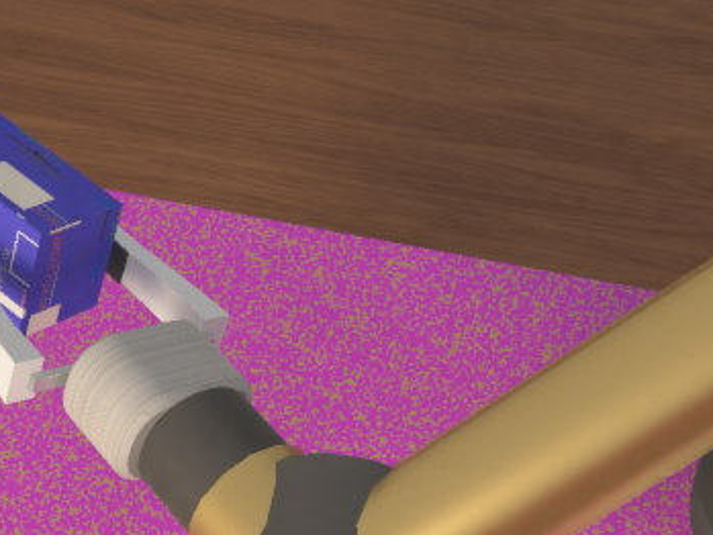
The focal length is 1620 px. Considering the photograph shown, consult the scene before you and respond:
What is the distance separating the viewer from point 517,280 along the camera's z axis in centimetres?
112.2

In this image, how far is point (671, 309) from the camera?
2.392 ft

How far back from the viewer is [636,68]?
2.231 metres

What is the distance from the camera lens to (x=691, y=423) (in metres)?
0.719

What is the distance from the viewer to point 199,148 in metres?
2.202

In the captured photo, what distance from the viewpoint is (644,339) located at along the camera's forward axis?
0.725 meters
